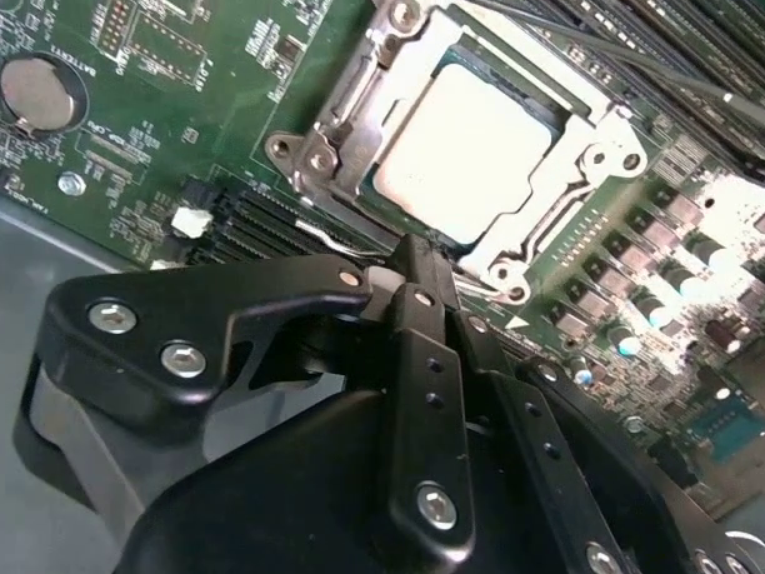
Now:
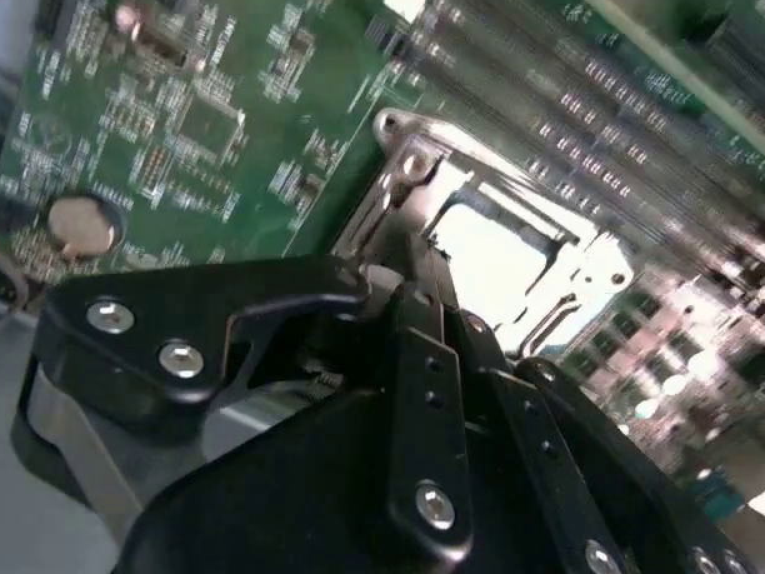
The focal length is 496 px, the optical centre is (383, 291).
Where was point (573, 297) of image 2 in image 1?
[581, 183]
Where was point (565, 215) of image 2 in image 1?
[575, 82]
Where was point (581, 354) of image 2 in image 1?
[590, 256]
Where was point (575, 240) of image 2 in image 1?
[585, 112]
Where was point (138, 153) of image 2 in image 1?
[97, 9]
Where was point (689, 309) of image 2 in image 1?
[709, 202]
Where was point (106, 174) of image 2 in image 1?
[65, 35]
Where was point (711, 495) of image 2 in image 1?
[732, 419]
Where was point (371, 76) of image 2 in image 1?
out of view
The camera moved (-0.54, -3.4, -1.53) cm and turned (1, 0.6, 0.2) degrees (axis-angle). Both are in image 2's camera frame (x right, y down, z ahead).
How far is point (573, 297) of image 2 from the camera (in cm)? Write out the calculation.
Same point in image 1: (581, 183)
Lens distortion: small
With the camera's turn undone = (581, 183) rotated by (-1, -0.6, -0.2) degrees = (574, 192)
Disparity in y = 192 - 297 = -105 px
Pixels from centre = 192 - 291 = -99 px
Depth = (focal length * move down - pixels from centre * move ahead) / disparity = (496 * (-3.4) - (-99) * (-1.53)) / (-105) = (-1686.4 - 151.47) / (-105) = -1837.87 / (-105) = 17.5 cm
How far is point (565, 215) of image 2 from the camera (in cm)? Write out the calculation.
Same point in image 1: (575, 82)
Lens distortion: small
With the camera's turn undone = (575, 82) rotated by (-1, -0.6, -0.2) degrees = (567, 92)
Disparity in y = 92 - 215 = -123 px
Pixels from centre = 92 - 291 = -199 px
Depth = (focal length * move down - pixels from centre * move ahead) / disparity = (496 * (-3.4) - (-199) * (-1.53)) / (-123) = (-1686.4 - 304.47) / (-123) = -1990.87 / (-123) = 16.2 cm
